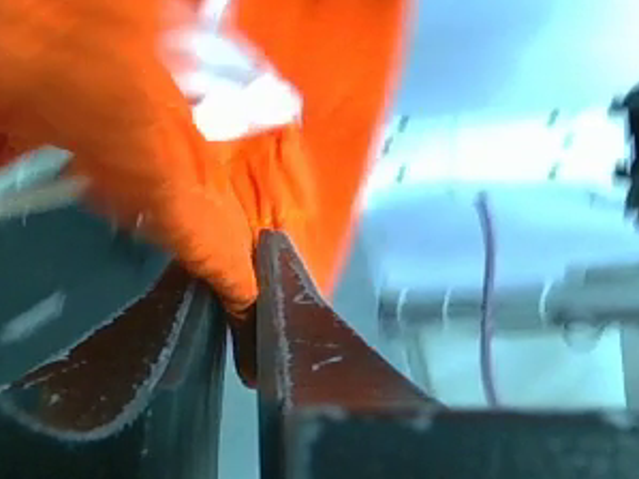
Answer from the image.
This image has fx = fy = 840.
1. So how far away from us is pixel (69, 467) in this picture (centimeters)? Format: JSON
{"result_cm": 4.5}
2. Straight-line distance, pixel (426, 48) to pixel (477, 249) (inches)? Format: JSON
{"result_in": 9.2}
